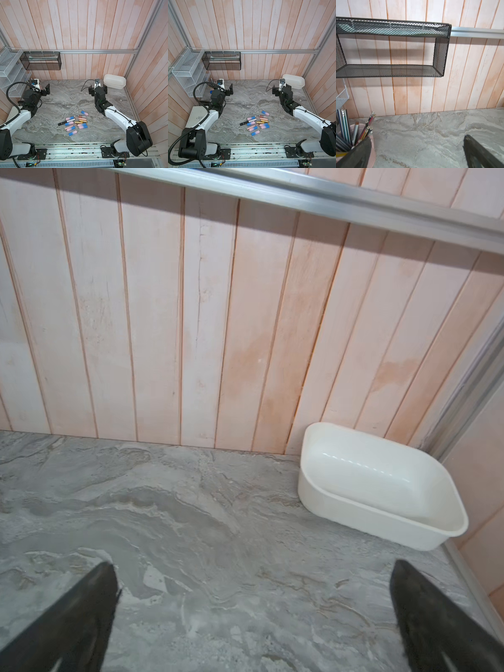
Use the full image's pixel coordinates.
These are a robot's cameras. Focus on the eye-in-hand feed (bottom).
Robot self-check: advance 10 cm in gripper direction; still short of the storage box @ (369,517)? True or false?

true

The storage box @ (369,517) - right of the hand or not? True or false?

true

